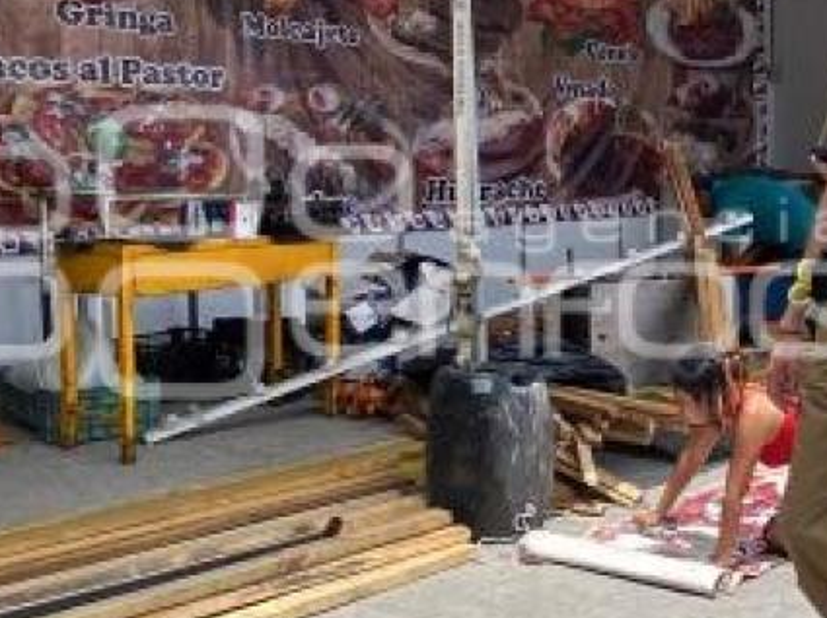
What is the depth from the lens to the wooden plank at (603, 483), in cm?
503.9
